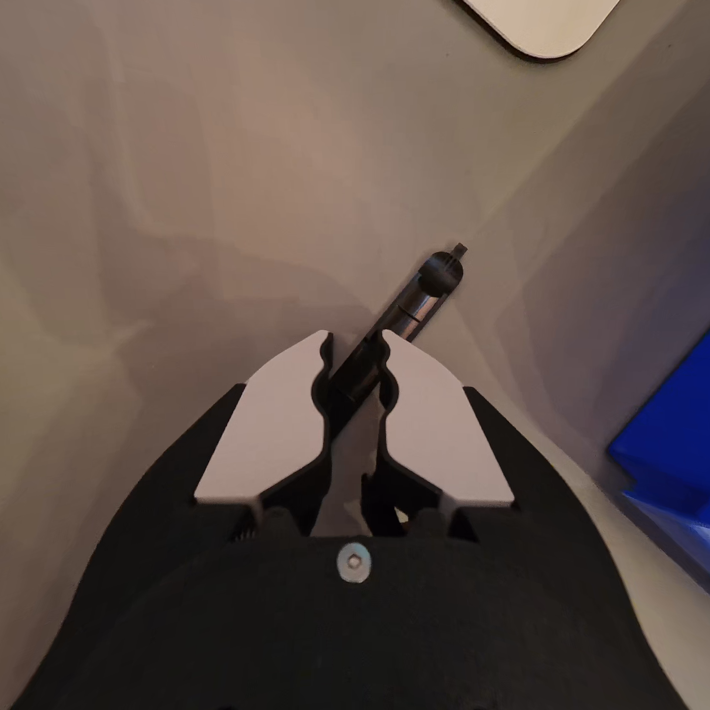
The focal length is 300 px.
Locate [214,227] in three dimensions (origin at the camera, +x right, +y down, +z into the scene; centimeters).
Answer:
(-6.7, -6.1, 14.3)

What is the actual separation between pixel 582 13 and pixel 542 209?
0.097 metres

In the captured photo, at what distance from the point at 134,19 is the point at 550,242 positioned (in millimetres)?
226

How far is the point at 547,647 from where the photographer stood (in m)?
0.041

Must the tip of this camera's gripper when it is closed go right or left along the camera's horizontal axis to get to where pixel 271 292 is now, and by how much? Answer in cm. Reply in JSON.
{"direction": "left", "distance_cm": 4.1}

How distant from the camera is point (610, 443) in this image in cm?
15.8

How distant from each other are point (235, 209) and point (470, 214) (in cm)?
11.7

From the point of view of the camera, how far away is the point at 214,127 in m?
0.142

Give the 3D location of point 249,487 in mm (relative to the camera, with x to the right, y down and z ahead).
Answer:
(-23, 29, 64)

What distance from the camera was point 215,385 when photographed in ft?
0.473

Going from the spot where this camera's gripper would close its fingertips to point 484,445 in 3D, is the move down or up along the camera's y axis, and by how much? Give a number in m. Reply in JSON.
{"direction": "down", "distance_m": 0.031}

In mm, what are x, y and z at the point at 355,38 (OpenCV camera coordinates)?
(0, -155, 145)

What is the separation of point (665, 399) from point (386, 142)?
0.189 meters

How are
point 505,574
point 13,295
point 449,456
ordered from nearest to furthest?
point 505,574 < point 449,456 < point 13,295

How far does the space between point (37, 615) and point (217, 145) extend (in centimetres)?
23.7

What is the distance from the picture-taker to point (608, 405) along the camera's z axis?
6.20 inches

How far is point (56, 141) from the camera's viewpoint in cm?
13.7

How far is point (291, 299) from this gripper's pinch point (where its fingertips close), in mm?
36

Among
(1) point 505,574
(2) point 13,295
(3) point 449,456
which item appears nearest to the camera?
(1) point 505,574

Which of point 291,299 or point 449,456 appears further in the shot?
point 291,299

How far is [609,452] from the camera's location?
0.509ft

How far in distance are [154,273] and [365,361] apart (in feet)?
0.356

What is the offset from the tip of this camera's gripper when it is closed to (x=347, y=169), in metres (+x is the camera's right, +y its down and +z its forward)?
(-0.004, -0.082, 0.003)

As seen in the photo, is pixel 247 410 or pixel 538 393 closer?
pixel 247 410

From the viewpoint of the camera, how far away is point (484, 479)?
0.067 m

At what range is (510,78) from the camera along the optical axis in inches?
5.94

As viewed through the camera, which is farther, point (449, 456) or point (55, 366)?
point (55, 366)
